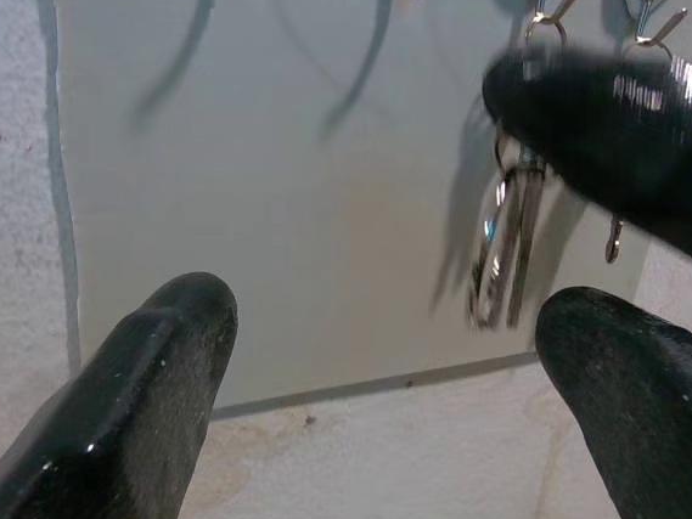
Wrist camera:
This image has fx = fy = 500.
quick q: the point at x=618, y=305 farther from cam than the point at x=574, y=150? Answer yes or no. No.
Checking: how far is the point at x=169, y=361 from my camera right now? Close to 6.9 centimeters.
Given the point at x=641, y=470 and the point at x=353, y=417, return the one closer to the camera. The point at x=641, y=470 is closest.
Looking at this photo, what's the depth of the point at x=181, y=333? Roughly 7.4 centimeters.
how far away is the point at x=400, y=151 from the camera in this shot Its depth is about 20.5 centimeters.
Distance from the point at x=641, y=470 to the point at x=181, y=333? They're about 7.0 centimeters apart.
